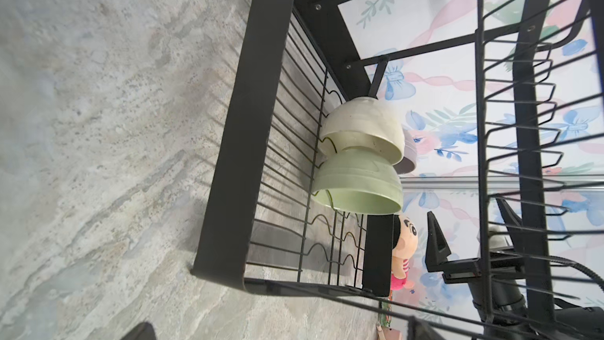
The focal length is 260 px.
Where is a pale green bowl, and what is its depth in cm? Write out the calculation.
Location: (356, 184)
Opposite edges: (317, 173), (402, 188)
Size in pixels = sqrt((402 - 317)^2 + (188 - 173)^2) = 86 px
Real size: about 9.7 cm
Distance = focal length * real size / size in pixels = 260 * 9.7 / 86 = 29.3 cm
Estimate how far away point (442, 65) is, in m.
0.477
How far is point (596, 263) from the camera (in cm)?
65.7
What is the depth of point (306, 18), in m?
0.300
